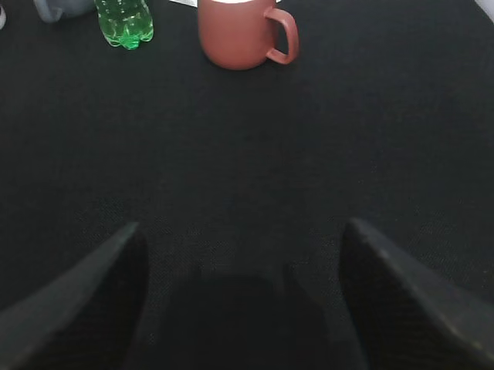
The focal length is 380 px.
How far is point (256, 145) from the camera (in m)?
0.298
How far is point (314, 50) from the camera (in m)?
0.358
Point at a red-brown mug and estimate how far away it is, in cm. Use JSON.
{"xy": [240, 34], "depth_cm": 31.8}
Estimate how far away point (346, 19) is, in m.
0.383
